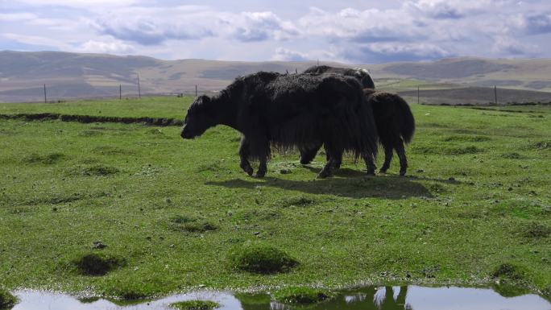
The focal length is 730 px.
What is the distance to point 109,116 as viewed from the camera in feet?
91.7

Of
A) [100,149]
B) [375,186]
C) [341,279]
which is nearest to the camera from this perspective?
[341,279]

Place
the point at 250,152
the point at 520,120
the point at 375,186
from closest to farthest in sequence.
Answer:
1. the point at 375,186
2. the point at 250,152
3. the point at 520,120

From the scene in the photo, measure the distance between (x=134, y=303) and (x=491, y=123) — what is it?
19.4m

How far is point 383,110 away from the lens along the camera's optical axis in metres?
15.3

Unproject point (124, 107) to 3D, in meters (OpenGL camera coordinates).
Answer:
(-6.68, 2.10, -32.06)

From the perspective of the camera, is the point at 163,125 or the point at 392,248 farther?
the point at 163,125

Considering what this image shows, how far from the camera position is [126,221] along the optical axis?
11.1 metres

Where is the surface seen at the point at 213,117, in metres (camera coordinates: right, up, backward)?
(-1.42, 0.87, -16.69)

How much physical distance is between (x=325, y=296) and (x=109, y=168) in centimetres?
879

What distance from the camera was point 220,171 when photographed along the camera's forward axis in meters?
15.7

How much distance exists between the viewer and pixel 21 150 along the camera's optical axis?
1934 centimetres

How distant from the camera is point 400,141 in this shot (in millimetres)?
15531

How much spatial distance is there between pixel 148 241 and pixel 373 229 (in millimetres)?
3208

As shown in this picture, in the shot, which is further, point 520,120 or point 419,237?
point 520,120

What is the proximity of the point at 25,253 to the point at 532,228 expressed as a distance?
689cm

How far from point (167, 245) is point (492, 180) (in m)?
7.40

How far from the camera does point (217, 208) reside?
11984mm

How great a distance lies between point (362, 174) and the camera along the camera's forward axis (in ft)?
50.6

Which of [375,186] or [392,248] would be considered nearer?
[392,248]

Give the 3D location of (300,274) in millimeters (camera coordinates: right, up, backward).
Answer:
(310, -1456, -8859)

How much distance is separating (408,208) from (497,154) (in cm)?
751

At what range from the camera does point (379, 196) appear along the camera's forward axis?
12.6m
